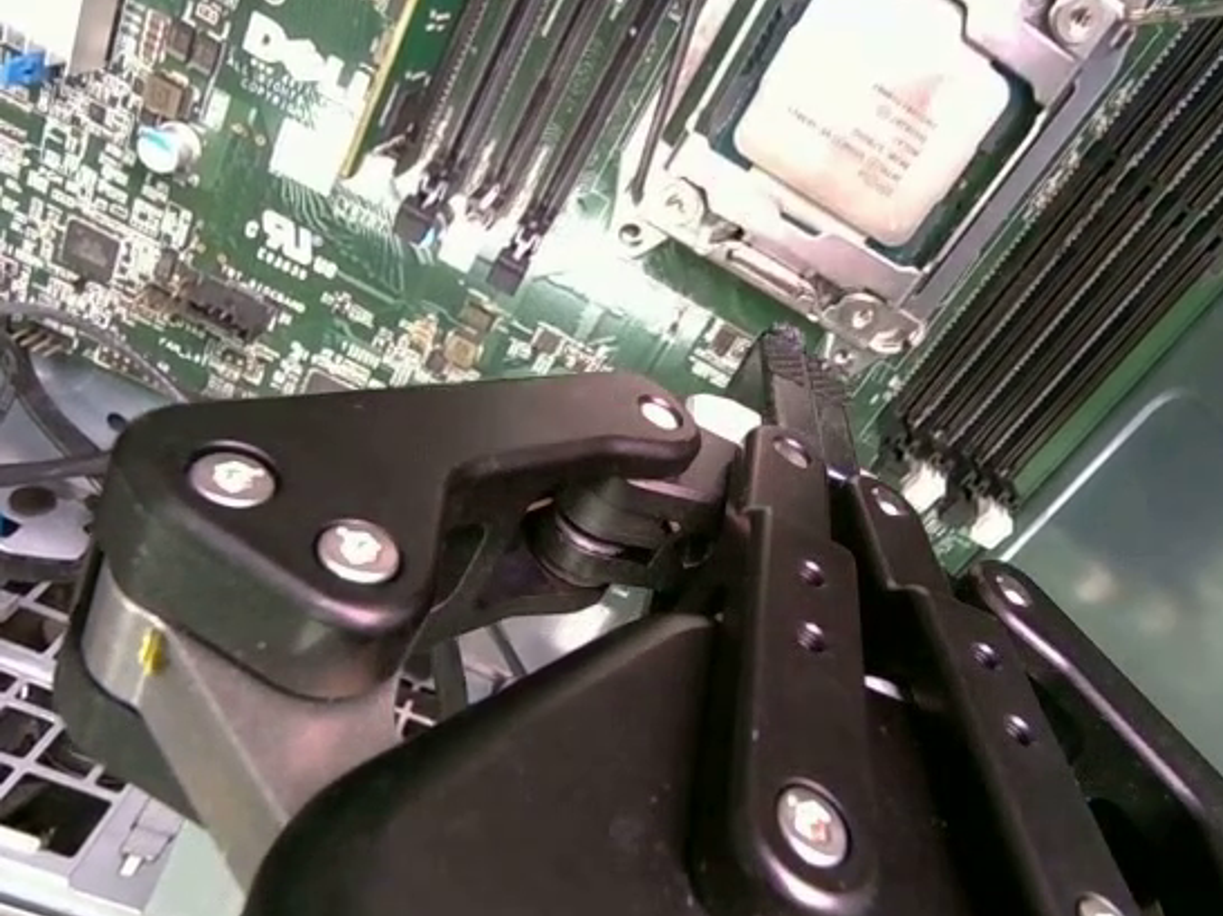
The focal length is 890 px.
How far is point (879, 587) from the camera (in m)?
0.106
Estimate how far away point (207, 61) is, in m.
0.175
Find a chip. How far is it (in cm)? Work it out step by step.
Location: (874, 108)
Endpoints: (786, 40), (970, 160)
Size in the image = sqrt((970 - 786)^2 + (160 - 40)^2) = 220 px
Actual size ≈ 4.3 cm
Distance = focal length * actual size / size in the image = 890 * 4.3 / 220 = 17.4 cm
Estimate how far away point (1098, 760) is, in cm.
10.1
